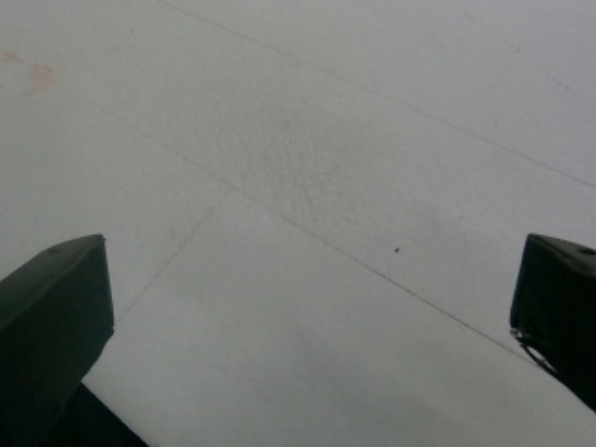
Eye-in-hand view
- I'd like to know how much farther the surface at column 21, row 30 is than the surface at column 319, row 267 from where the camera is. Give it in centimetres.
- 8.1 cm
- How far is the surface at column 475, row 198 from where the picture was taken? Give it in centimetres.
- 20.0 cm
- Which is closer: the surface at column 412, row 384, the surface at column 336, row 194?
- The surface at column 412, row 384
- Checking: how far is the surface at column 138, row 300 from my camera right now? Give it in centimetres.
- 18.1 cm
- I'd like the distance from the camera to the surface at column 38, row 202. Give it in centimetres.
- 20.5 cm
